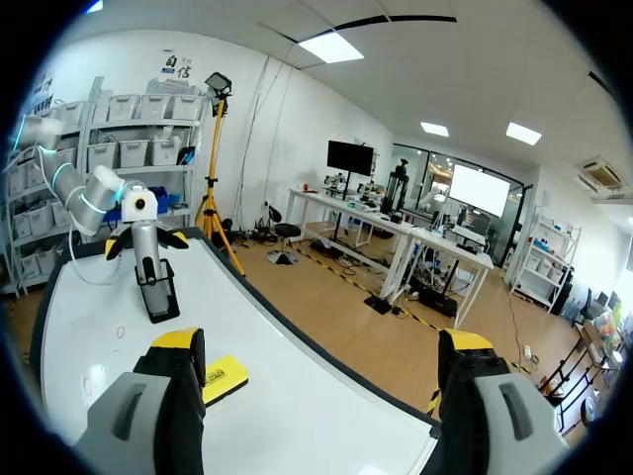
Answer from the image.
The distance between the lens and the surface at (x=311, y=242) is 3028 mm.
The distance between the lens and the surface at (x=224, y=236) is 1767 mm.
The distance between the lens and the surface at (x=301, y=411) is 229 mm.
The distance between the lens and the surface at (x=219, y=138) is 2045 mm.
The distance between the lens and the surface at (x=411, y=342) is 1408 mm.
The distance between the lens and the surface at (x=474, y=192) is 1565 mm.
